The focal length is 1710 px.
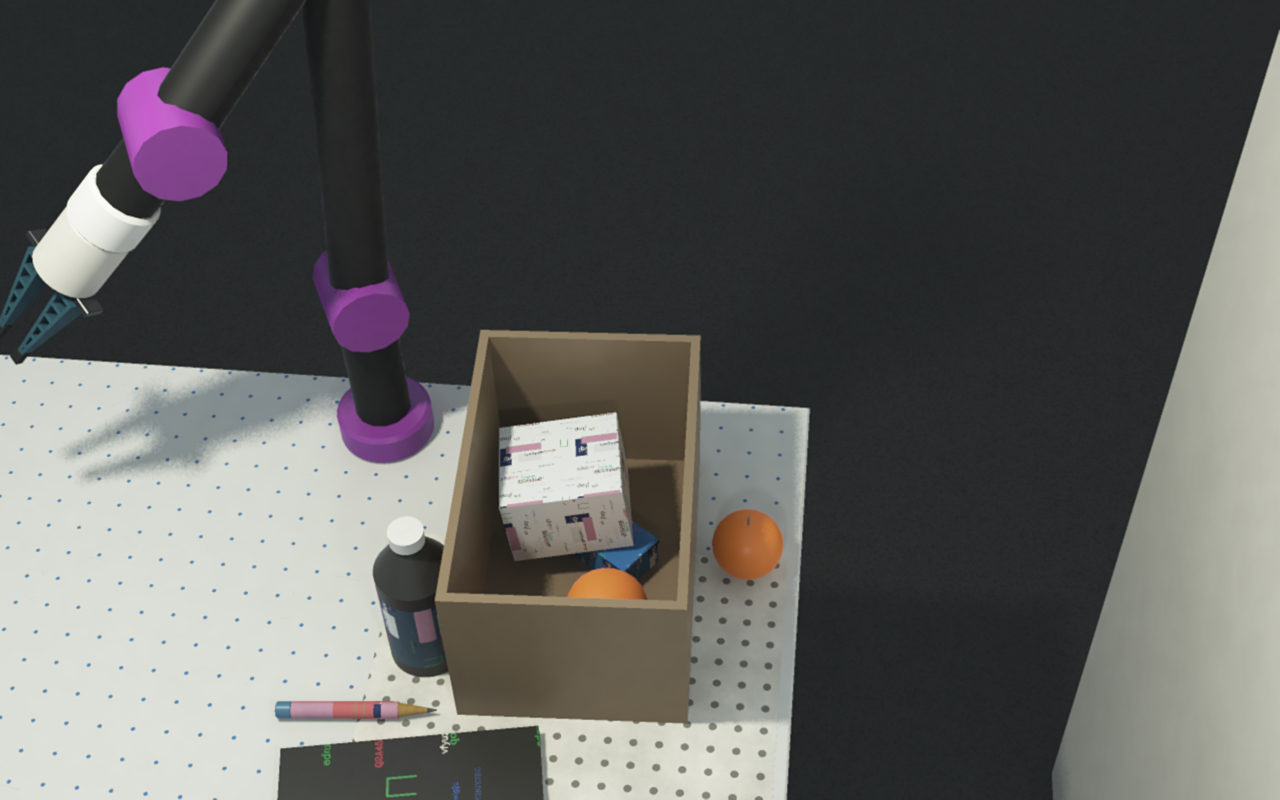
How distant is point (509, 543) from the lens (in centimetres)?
153.0

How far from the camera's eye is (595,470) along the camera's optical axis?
59.48 inches

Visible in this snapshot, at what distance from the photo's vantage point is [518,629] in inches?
54.17

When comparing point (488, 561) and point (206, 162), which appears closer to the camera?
point (206, 162)

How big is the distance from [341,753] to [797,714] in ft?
3.104

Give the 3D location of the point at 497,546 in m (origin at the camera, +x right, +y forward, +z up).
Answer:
(-0.133, 1.597, -0.137)

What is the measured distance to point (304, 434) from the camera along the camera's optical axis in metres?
1.700

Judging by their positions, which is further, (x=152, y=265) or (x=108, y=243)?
(x=152, y=265)

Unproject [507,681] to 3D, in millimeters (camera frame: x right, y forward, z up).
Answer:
(-111, 1435, -237)

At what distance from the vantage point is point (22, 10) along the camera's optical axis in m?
3.373

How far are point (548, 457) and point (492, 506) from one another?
10.4cm

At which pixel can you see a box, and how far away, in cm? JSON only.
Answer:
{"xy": [564, 487], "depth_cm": 150.2}

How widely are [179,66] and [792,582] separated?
0.700 meters

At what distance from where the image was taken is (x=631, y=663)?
140.3 centimetres

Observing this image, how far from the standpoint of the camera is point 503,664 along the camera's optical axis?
141.6 cm

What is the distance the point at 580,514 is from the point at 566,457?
0.055 meters

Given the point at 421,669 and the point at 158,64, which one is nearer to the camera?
the point at 421,669

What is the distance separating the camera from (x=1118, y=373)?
265.4 centimetres
